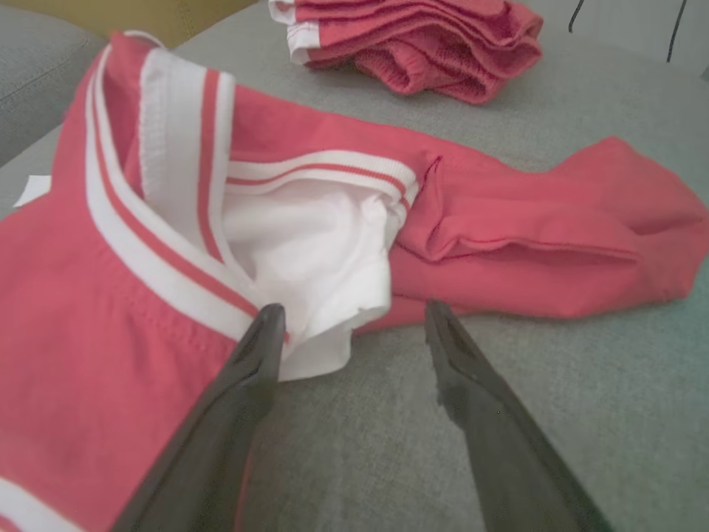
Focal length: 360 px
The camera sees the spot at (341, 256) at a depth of 4.6 inches.
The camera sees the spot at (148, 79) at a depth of 3.6 inches.
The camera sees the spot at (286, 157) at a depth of 5.5 inches.
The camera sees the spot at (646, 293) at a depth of 5.4 inches.
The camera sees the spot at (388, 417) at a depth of 4.6 inches.
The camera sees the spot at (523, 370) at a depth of 5.2 inches.
